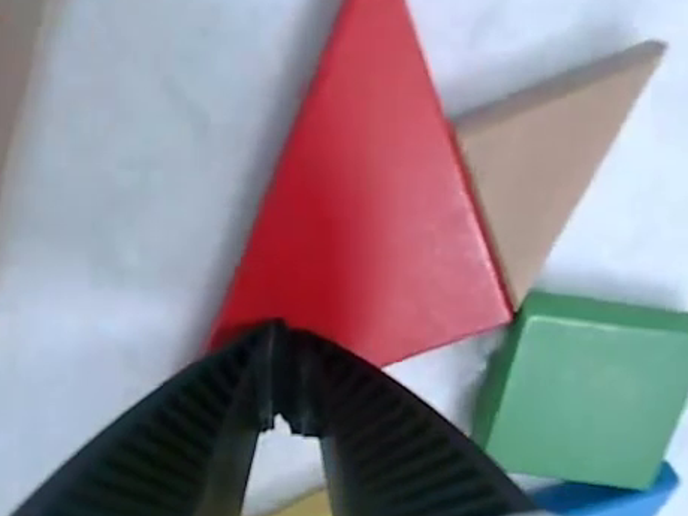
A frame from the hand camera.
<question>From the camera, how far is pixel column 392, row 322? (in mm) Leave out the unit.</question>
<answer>122</answer>
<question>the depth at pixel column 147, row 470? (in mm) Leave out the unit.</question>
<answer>90</answer>
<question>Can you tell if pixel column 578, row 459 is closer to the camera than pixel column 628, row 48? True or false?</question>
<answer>false</answer>
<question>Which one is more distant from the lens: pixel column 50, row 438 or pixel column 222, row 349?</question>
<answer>pixel column 50, row 438</answer>
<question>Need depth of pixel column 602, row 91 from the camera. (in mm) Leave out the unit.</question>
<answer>105</answer>
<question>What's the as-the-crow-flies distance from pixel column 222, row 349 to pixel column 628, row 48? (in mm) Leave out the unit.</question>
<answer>81</answer>
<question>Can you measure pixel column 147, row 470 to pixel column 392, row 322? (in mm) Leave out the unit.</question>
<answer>50</answer>
